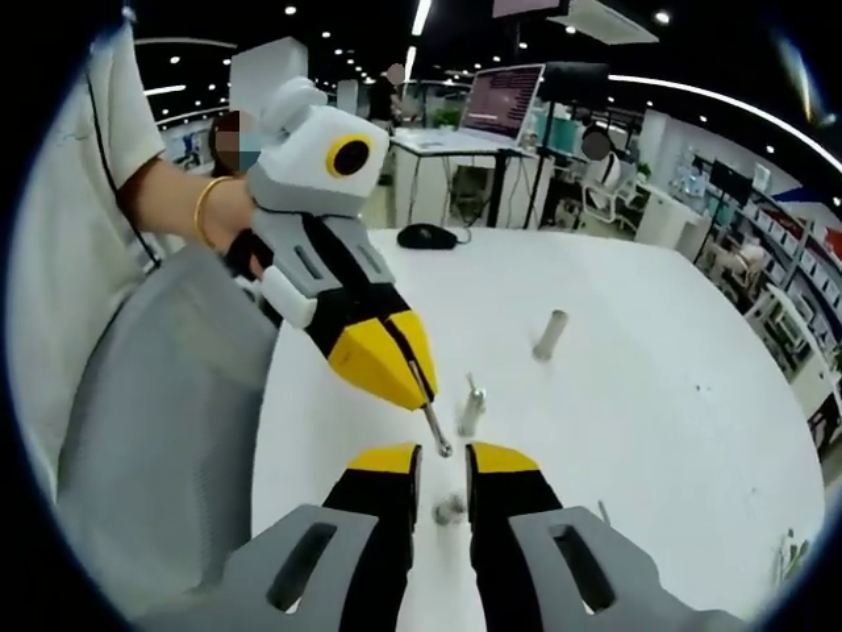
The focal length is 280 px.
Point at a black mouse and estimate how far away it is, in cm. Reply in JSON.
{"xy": [419, 236], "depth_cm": 48.1}
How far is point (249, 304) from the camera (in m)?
0.297
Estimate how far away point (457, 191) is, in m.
2.432
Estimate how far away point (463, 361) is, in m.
0.308
